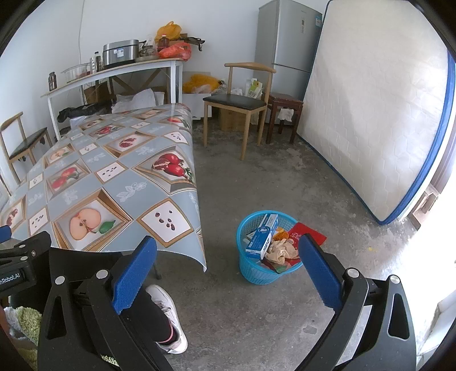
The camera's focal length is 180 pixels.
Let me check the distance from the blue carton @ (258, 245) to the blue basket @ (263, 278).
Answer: 0.164 m.
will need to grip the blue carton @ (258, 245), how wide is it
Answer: 0.056 m.
